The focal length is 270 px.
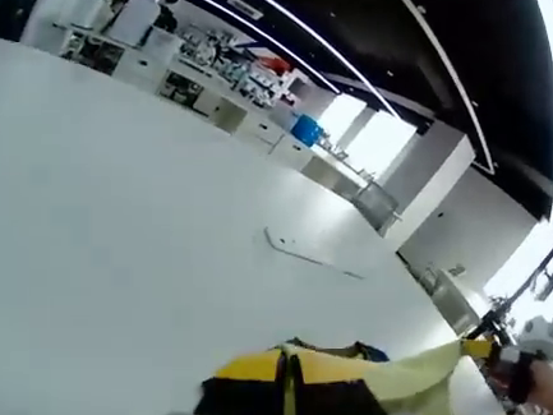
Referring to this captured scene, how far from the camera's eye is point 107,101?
20.26 inches

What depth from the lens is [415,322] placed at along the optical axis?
55.7 centimetres

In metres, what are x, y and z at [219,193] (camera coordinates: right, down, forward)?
(-0.104, -0.027, 0.481)

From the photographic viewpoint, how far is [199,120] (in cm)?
85.7

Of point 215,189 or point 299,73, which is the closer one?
point 215,189

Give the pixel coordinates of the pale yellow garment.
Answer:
(409, 381)

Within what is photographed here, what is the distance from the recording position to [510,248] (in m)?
3.457

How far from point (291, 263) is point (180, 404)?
0.991ft

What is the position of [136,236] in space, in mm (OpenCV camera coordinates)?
(-152, 28, 262)

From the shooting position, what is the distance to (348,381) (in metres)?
0.079

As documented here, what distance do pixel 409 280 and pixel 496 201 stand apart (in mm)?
4902

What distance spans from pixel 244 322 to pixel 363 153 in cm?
633.1

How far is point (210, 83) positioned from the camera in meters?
2.432

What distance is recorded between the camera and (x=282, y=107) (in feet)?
9.882

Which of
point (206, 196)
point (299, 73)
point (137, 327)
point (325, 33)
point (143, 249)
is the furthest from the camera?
point (299, 73)

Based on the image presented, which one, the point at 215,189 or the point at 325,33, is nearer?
the point at 215,189

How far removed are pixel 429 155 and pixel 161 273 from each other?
4971mm

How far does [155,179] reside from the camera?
0.384 meters
